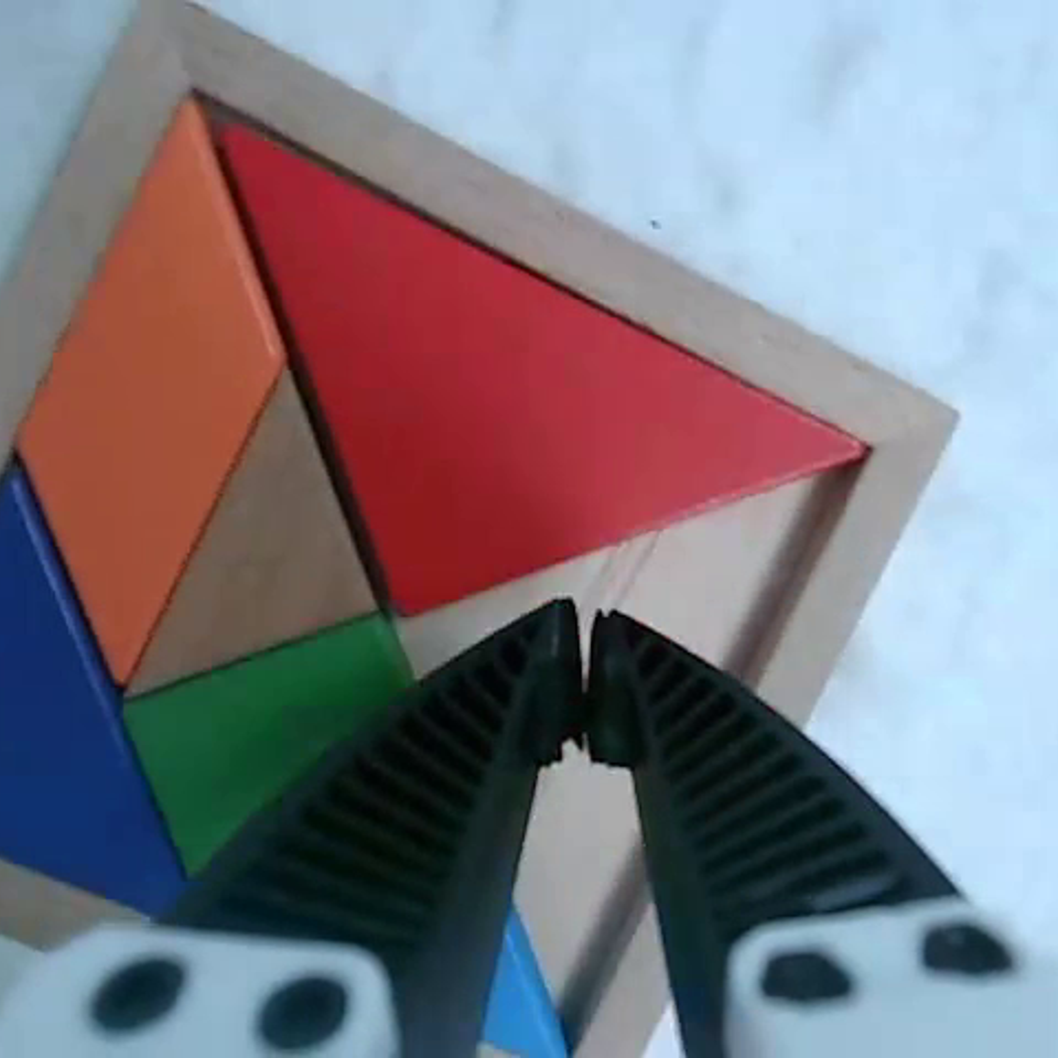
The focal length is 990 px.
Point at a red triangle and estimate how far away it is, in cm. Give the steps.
Pixel: (505, 422)
Endpoints: (388, 594), (547, 282)
Apparent span = sqrt((547 - 388)**2 + (594 - 282)**2) = 350 px
Actual span ~ 5.3 cm
Depth = focal length * actual span / apparent span = 990 * 5.3 / 350 = 15.0 cm
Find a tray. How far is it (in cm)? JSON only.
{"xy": [594, 265], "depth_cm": 14.9}
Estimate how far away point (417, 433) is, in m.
0.149
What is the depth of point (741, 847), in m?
0.092
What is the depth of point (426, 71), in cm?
14.5
